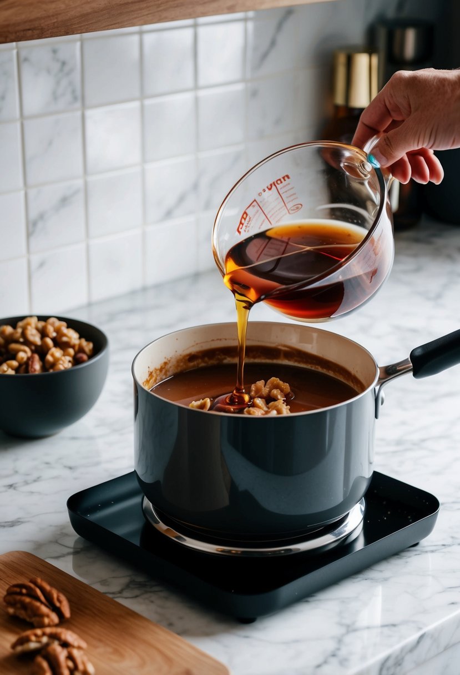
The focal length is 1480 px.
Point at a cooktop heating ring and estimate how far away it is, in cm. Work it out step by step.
Location: (266, 547)
Endpoints: (158, 531), (359, 533)
Size in pixels = √((359 - 158)² + (533 - 531)²) = 201 px
True size ≈ 14.1 cm
Depth = focal length × true size / size in pixels = 1480 × 14.1 / 201 = 103.8 cm
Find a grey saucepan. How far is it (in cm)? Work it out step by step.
Location: (264, 449)
Endpoints: (135, 468), (459, 359)
Size in pixels = √((459 - 135)² + (468 - 359)²) = 342 px
True size ≈ 23.1 cm
Depth = focal length × true size / size in pixels = 1480 × 23.1 / 342 = 100.0 cm
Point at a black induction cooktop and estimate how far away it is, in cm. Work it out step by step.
Location: (251, 574)
Endpoints: (78, 534), (431, 528)
Size in pixels = √((431 - 78)² + (534 - 528)²) = 353 px
True size ≈ 24.8 cm
Depth = focal length × true size / size in pixels = 1480 × 24.8 / 353 = 104.0 cm
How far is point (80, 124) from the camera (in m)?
1.478
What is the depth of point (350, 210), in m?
1.211
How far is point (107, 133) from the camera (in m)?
1.510
